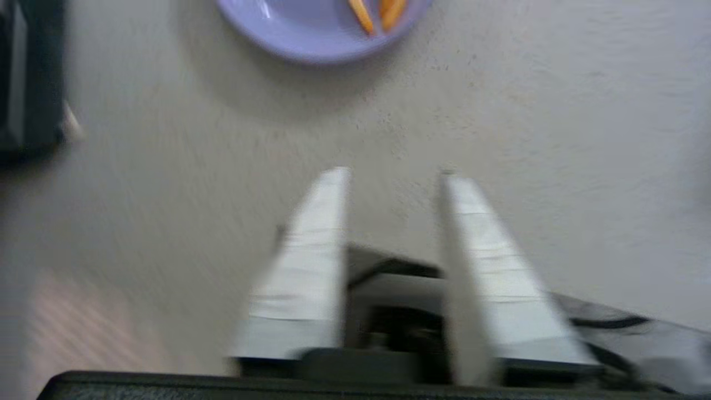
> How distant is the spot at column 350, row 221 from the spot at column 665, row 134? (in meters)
The spot at column 665, row 134 and the spot at column 350, row 221 sit about 0.270 m from each other.
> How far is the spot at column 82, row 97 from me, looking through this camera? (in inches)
The distance from the camera to the spot at column 82, row 97 is 12.5 in.
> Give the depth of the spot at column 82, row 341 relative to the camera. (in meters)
The estimated depth of the spot at column 82, row 341 from the camera is 0.347 m.
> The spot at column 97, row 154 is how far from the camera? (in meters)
The depth of the spot at column 97, row 154 is 0.324 m.
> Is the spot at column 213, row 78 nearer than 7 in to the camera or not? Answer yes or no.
No
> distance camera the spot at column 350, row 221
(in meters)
The distance between the lens and the spot at column 350, row 221 is 0.318 m.
